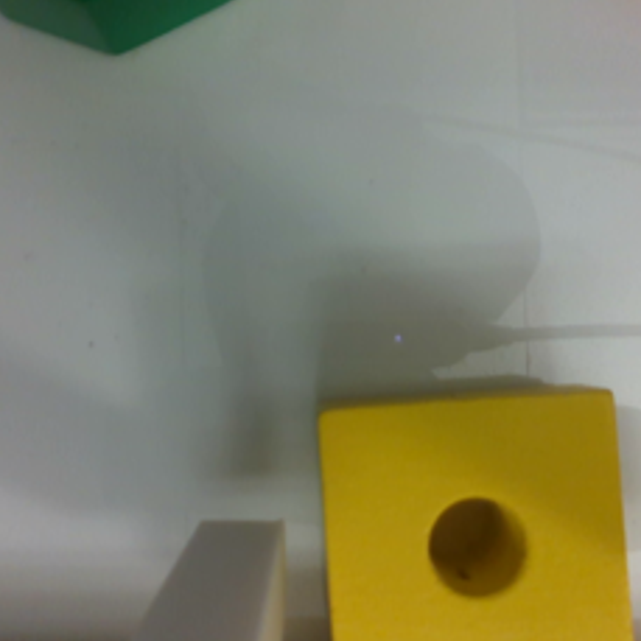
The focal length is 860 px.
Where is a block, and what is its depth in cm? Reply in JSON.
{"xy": [474, 510], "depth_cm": 16.4}
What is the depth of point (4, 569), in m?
0.170
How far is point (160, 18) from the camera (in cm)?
16.4
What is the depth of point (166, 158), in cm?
17.2
